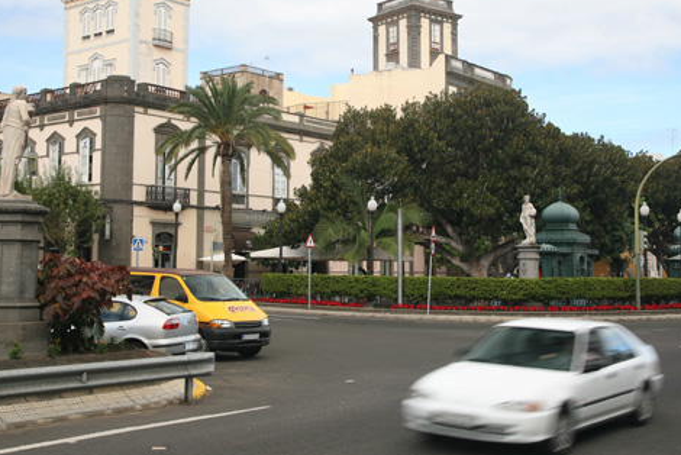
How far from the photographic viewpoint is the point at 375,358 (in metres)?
17.3

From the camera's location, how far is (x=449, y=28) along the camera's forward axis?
76.0 m

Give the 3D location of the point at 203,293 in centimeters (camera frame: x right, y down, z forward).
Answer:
(-285, 137, 1750)

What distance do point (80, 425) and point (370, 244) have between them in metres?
25.5

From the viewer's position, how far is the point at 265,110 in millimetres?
37974

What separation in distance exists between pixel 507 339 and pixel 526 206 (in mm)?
24773

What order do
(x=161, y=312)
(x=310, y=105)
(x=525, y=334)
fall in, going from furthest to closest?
(x=310, y=105) → (x=161, y=312) → (x=525, y=334)

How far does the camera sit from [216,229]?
49.6 meters

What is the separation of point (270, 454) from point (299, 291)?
92.9 feet

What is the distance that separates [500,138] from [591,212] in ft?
26.2

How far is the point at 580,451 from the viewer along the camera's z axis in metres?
8.43

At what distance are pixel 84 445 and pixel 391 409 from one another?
397 centimetres

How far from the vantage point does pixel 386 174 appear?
39386 mm

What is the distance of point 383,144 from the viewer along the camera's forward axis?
135ft

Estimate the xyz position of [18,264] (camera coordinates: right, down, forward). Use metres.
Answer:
(-4.76, 0.54, 12.43)

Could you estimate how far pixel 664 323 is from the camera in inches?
1213

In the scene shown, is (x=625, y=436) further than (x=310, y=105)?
No

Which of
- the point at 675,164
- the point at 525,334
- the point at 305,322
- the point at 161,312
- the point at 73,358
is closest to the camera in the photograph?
the point at 525,334

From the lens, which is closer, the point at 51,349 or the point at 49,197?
the point at 51,349

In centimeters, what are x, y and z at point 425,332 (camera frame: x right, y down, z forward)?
(251, 309, 2465)

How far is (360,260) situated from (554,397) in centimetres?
3024

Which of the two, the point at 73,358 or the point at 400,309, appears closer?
the point at 73,358

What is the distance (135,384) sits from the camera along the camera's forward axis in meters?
11.3
